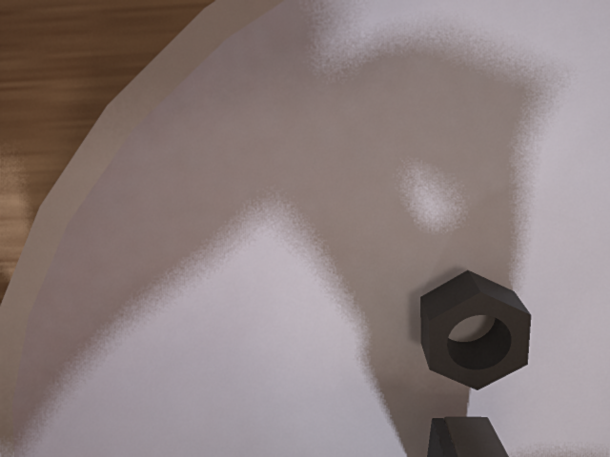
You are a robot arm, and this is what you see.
Q1. Depth of the surface at (40, 140) from the viewer? [centimetres] Use a full sentence.
A1. The estimated depth of the surface at (40, 140) from the camera is 9.2 cm.

Q2. distance between the bowl at (322, 237) and the surface at (176, 9)? [centimetres] Use a full sentence.
A2. The vector from the bowl at (322, 237) to the surface at (176, 9) has a length of 4.2 cm.

Q3. how far between the surface at (187, 322) and the nut at (481, 351)
[centimetres] Use a full sentence.
A3. The distance separating the surface at (187, 322) and the nut at (481, 351) is roughly 5.0 cm.

Q4. How long would a straight line from the surface at (335, 310) to the surface at (517, 56) be? [centimetres] Use a full sentence.
A4. As the crow flies, the surface at (335, 310) to the surface at (517, 56) is 5.0 cm.

Q5. Depth to the surface at (390, 225), please. [centimetres] Use a full sentence.
A5. The estimated depth of the surface at (390, 225) from the camera is 9.1 cm.

Q6. Give the depth of the surface at (517, 56) relative to the camera. [centimetres] Tell me briefly.
A6. The camera depth at the surface at (517, 56) is 7.2 cm.

Q7. Work out how far the surface at (40, 140) is from the surface at (562, 354). [centimetres] Reply in plain English.
A7. Straight-line distance, the surface at (40, 140) to the surface at (562, 354): 9.8 cm.

